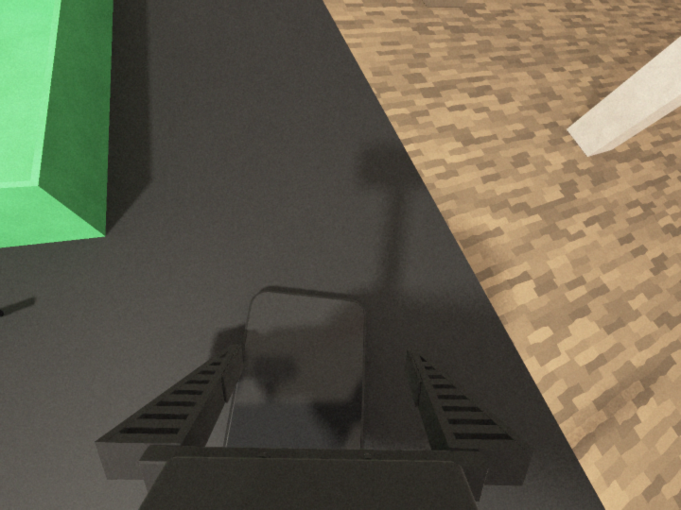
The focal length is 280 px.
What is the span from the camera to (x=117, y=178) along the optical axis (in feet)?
0.62

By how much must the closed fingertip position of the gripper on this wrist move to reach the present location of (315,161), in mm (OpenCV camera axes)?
(-12, -134, 78)

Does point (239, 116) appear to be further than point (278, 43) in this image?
No

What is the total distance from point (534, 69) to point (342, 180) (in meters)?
1.93

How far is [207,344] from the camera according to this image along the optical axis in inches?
6.52

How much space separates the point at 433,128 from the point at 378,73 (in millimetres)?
360

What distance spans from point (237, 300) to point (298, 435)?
8.5 cm

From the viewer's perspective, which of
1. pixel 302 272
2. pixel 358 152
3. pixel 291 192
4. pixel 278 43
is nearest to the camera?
pixel 302 272

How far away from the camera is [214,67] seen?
0.24 meters

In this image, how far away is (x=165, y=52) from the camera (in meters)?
0.24

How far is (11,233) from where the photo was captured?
0.500 feet

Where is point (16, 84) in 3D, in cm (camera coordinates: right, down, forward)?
(-22.7, -12.0, 19.7)

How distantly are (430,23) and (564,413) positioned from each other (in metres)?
1.84

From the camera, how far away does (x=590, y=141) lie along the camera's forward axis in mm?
1312

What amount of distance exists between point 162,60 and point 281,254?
19.9 centimetres

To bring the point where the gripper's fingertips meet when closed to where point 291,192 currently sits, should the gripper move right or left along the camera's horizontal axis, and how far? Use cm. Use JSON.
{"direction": "left", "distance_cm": 2.9}

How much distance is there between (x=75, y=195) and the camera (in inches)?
5.97

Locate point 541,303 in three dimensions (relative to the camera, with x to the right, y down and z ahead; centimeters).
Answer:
(70.5, 17.1, 98.3)

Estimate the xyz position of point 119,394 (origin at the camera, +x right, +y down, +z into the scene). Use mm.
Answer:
(-117, 74, 149)

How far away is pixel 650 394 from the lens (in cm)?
94.2

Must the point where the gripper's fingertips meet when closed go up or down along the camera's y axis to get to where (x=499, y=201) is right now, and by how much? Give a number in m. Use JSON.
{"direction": "up", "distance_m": 0.270}

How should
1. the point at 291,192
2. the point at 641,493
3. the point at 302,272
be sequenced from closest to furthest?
the point at 302,272
the point at 291,192
the point at 641,493

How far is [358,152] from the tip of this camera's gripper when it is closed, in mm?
173

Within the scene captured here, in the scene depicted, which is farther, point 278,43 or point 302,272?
point 278,43

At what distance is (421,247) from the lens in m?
0.22

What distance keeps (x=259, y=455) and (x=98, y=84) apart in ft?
0.85
